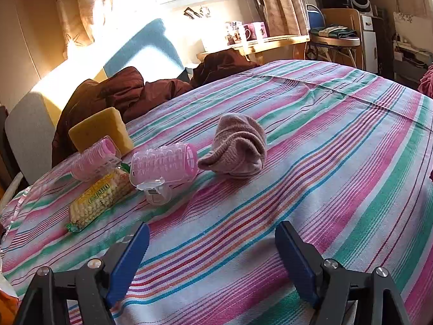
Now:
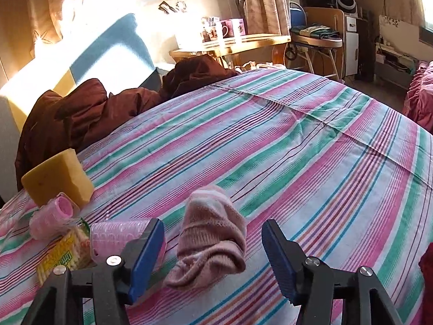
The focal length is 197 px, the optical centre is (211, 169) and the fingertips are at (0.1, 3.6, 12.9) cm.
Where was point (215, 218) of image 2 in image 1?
[240, 123]
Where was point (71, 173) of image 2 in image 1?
[117, 123]
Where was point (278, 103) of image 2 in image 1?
[294, 80]
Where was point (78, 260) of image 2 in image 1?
[115, 188]
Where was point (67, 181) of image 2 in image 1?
[112, 129]
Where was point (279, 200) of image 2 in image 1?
[294, 134]
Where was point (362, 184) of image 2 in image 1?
[367, 125]
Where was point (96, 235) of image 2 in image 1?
[137, 159]
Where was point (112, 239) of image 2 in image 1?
[152, 158]
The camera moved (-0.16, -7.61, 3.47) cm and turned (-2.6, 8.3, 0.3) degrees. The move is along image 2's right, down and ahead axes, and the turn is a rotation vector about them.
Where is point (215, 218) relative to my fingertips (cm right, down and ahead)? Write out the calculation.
In image 1: (240, 123)
Lens distortion: small
Without the rotation = (240, 123) rotated by (2.6, -8.3, -0.3) degrees = (211, 114)
Parallax in y = 114 − 218 = -104 px
Pixels from centre = 114 − 169 = -55 px
Depth = (focal length × move down − pixels from centre × move ahead) ÷ parallax = (197 × (-7.61) − (-55) × 3.47) ÷ (-104) = (-1499.17 − (-190.85)) ÷ (-104) = -1308.32 ÷ (-104) = 12.6 cm
Right of the camera = (x − centre x) × depth ÷ focal length = (215 − 211) × 12.6 ÷ 197 = 0.3 cm
Down from the camera = (y − centre y) × depth ÷ focal length = (218 − 169) × 12.6 ÷ 197 = 3.1 cm
Offset = (right, down, depth) − fingertips = (0.3, 3.1, 12.6) − (0.1, 3.6, 12.9) = (0.2, -0.5, -0.3) cm
Would closing now pinch that exact spot? yes
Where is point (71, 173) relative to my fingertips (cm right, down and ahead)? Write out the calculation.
In image 1: (117, 123)
Lens distortion: too large to triangulate
Depth by eye ≈ 18.3 cm
Right of the camera ≈ -15.9 cm
Down from the camera ≈ 0.4 cm
Offset = (right, down, depth) − fingertips = (-15.9, 0.4, 18.3) − (0.1, 3.6, 12.9) = (-16.0, -3.2, 5.4) cm
Would closing now pinch that exact spot? no
